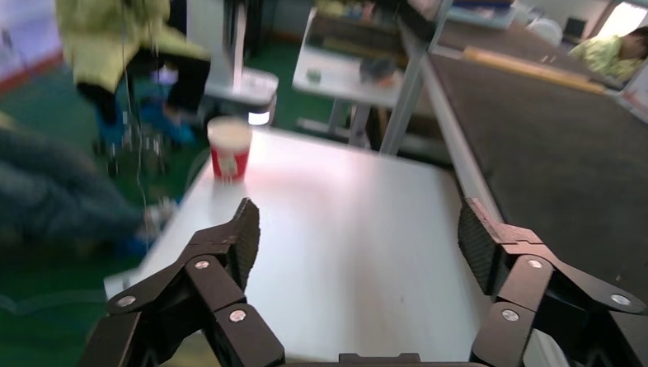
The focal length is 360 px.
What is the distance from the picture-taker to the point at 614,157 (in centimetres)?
57.5

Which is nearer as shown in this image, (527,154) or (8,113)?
(527,154)

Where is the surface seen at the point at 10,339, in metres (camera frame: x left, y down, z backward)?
(0.924, 0.460, -1.069)

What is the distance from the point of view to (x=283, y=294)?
1.713ft

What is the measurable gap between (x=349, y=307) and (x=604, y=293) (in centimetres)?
46.3

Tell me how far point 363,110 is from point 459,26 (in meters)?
0.398

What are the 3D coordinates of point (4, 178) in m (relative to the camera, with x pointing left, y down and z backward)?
(0.933, -0.014, -1.070)

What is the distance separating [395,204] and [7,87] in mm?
2398

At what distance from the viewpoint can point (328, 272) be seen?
0.567 meters

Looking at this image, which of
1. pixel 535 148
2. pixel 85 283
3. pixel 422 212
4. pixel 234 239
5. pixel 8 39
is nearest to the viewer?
pixel 234 239

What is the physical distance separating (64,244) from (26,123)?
0.897 m

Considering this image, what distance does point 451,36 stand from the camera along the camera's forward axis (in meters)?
1.015

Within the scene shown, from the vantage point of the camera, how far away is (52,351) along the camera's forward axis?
105.8cm

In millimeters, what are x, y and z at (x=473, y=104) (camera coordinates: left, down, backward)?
(-266, -141, -633)

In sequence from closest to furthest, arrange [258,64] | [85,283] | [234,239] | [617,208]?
[234,239] → [617,208] → [85,283] → [258,64]

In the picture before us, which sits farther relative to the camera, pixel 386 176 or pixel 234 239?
pixel 386 176

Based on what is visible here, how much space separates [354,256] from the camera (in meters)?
0.602

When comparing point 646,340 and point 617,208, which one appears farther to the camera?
point 617,208

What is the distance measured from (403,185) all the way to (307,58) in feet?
2.640

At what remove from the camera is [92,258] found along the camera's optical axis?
132.0 centimetres

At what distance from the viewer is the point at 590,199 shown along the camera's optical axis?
1.490ft

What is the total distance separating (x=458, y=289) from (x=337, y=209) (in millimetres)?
255

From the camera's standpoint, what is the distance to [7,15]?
2230mm
